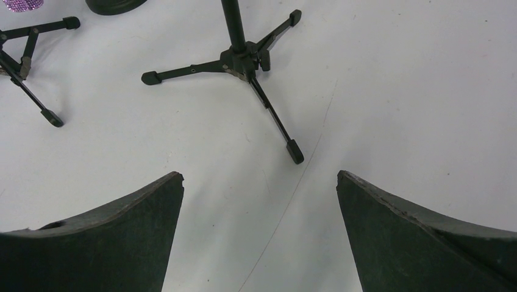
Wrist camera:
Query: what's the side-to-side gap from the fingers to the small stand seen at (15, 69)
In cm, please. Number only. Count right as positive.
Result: -30.7
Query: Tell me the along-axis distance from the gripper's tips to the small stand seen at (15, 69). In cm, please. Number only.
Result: 19.9
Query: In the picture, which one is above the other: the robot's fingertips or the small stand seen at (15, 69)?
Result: the small stand seen at (15, 69)
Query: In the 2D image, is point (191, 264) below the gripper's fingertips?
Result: yes
